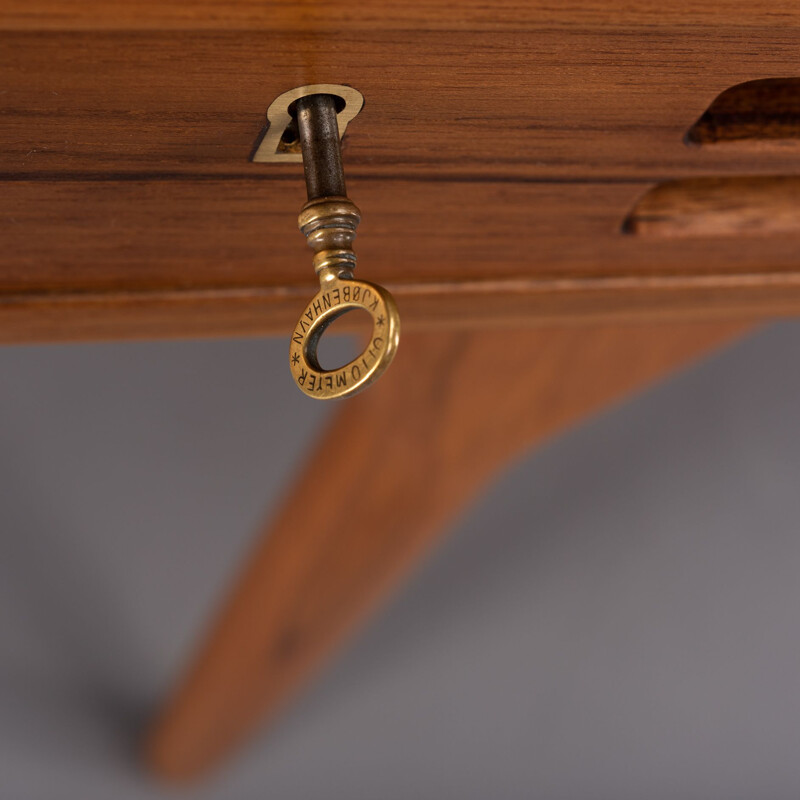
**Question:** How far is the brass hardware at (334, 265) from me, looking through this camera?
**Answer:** 32.2 centimeters.

